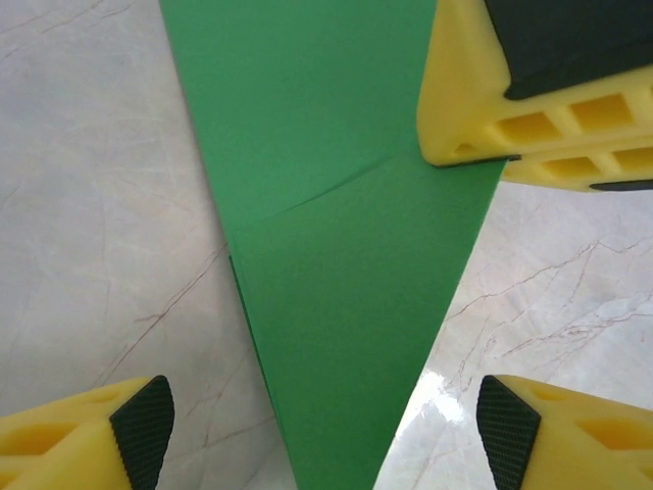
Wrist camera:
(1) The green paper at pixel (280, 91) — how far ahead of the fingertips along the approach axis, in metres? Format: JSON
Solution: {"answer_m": 0.080}
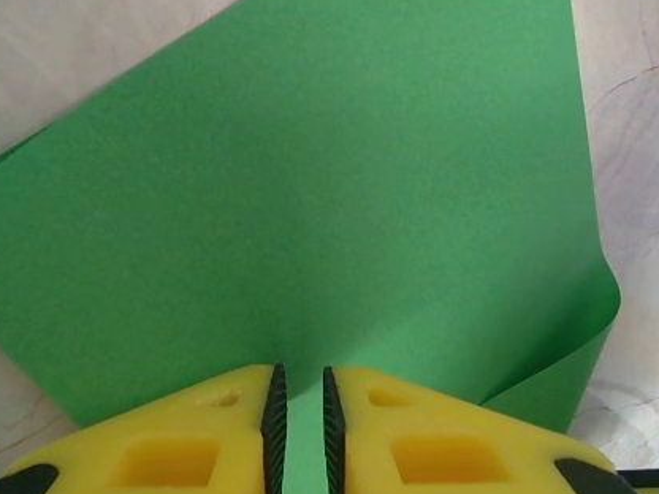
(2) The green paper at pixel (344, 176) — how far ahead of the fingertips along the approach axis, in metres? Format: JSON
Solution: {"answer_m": 0.010}
